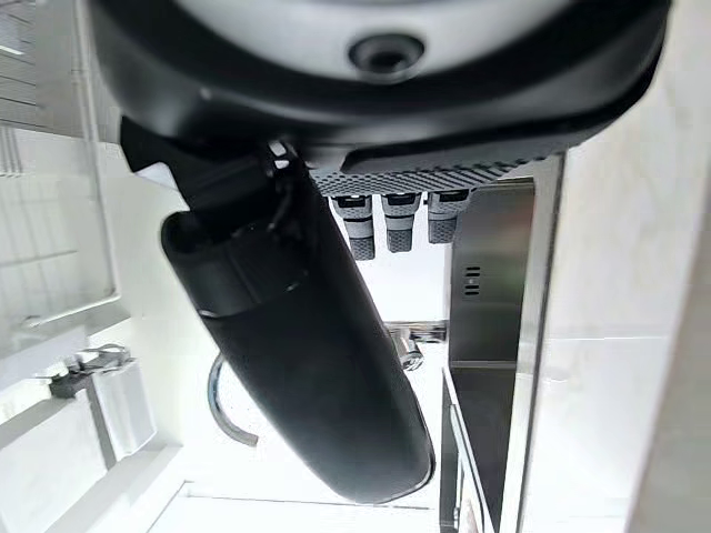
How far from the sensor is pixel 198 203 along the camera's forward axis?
0.183ft

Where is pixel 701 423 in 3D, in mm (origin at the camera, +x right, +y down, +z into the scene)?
(101, 42, 96)

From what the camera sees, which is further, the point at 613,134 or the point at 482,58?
the point at 613,134

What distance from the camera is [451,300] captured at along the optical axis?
0.484 metres

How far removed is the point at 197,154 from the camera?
0.054 m

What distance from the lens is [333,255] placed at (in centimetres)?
6.5

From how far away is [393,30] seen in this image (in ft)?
0.136

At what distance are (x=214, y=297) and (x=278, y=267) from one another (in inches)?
0.48

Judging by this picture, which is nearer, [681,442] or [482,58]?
[482,58]

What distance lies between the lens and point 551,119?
0.055 meters

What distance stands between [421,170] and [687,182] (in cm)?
6.6

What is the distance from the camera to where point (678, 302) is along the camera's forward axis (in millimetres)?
87

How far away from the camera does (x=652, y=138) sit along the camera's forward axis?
0.087 meters

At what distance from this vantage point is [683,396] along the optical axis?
95 millimetres

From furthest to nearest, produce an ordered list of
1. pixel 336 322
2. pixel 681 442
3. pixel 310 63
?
pixel 681 442, pixel 336 322, pixel 310 63

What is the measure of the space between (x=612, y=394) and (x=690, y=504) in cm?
4.2

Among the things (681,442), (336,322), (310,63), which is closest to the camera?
(310,63)

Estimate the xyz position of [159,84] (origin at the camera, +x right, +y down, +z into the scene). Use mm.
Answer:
(-27, -27, 46)

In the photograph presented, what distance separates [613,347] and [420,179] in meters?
0.086

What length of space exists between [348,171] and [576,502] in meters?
0.153

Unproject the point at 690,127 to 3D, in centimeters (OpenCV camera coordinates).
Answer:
(7.8, -3.5, 7.7)

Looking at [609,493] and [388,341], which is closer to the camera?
[388,341]

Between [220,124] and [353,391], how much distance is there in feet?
0.184
